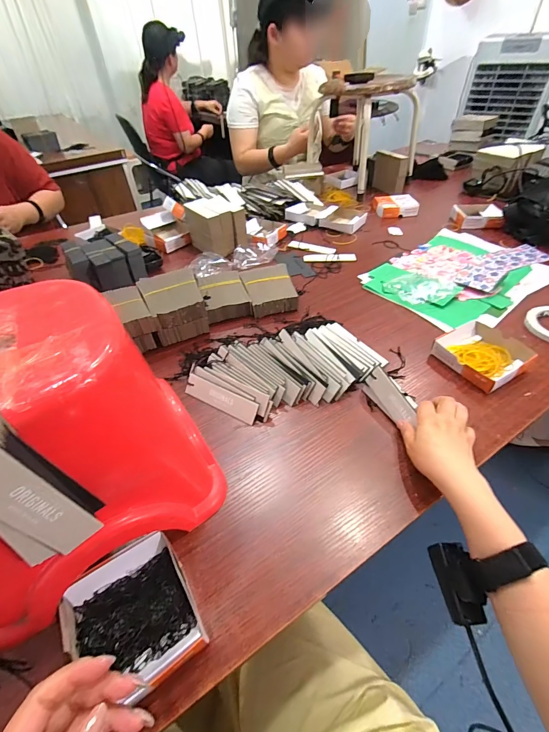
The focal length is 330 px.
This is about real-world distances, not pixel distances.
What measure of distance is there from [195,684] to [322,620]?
0.276m

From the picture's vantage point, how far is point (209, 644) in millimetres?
295

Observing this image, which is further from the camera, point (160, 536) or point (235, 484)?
point (235, 484)

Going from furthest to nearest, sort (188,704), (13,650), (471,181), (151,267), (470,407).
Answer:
(471,181), (151,267), (470,407), (13,650), (188,704)

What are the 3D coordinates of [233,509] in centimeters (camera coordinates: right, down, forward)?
(-4.7, 16.8, 38.5)

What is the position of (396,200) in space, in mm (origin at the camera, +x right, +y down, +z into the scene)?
(373, -507, 1005)

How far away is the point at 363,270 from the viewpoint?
2.519 ft

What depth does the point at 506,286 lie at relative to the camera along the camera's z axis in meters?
0.686

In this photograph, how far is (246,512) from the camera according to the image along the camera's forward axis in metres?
0.383

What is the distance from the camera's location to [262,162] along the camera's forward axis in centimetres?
131.0

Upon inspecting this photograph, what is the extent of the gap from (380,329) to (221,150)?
226.5 centimetres

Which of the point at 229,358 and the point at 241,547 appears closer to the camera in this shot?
the point at 241,547

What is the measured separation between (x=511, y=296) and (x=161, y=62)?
211.5 cm

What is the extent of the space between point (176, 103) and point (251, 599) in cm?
238.5

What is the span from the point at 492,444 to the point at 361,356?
0.213 m

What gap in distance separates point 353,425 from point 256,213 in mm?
718

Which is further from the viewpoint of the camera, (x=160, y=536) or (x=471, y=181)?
(x=471, y=181)

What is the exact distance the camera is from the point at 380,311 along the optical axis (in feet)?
2.137

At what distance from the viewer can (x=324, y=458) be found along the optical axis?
1.415ft

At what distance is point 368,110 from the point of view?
0.952 metres

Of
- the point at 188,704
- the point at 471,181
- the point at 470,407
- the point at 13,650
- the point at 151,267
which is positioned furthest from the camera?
the point at 471,181

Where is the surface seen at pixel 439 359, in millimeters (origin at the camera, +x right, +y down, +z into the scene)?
(268, -10, 535)

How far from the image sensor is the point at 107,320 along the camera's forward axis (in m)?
0.295
